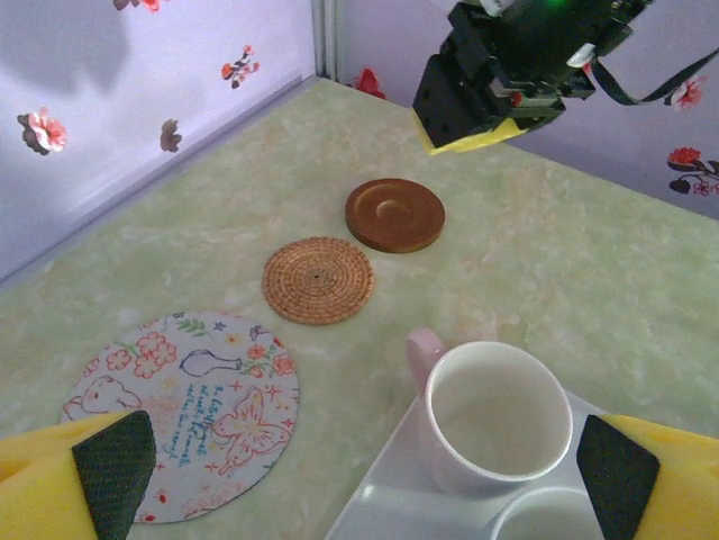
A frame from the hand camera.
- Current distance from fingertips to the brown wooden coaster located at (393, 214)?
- 15.9 inches
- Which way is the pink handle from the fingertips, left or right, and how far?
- right by 1.5 inches
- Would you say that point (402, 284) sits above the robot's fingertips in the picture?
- yes
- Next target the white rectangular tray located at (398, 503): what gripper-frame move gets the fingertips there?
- right by 0.9 inches, then down by 8.6 inches, then forward by 4.7 inches
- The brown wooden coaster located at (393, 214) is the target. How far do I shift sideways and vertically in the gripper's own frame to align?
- right by 1.1 inches, then down by 4.4 inches
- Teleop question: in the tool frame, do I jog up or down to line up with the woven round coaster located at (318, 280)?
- down
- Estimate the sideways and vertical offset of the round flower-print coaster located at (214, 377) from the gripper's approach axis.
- left by 4.9 inches, then down by 7.2 inches
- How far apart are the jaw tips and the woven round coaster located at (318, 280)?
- 13.2 inches
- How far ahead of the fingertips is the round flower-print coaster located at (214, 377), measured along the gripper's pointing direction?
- 8.0 inches
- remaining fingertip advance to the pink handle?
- 6.1 inches
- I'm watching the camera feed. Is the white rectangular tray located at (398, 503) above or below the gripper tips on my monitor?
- below
